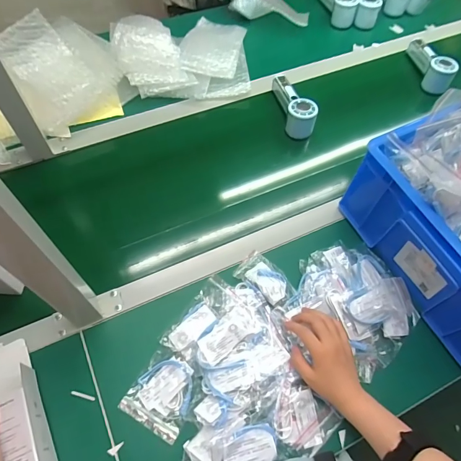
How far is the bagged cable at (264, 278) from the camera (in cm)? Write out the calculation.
Edges: (242, 261), (289, 298)
Physical size ≈ 9.5 cm
Size in the image = √((289 - 242)² + (298 - 261)²) = 60 px
Focal length ≈ 360 px
Depth = focal length × physical size / size in the image = 360 × 9.5 / 60 = 57.0 cm
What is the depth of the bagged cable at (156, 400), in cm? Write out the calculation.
Edges: (188, 364), (143, 425)
Physical size ≈ 10.4 cm
Size in the image = √((188 - 143)² + (425 - 364)²) = 76 px
Depth = focal length × physical size / size in the image = 360 × 10.4 / 76 = 49.3 cm
